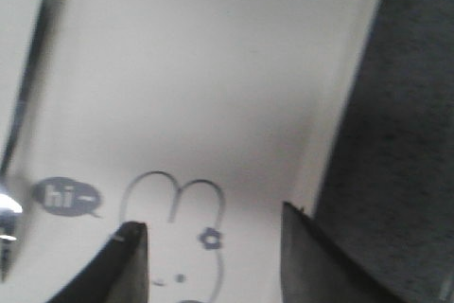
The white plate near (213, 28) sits 13 cm from the gripper's fingertips.
